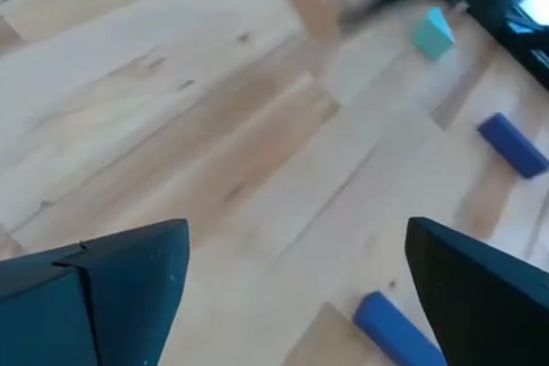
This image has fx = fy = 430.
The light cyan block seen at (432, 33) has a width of 4.4 centimeters.
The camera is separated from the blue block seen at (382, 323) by 28.7 centimeters.
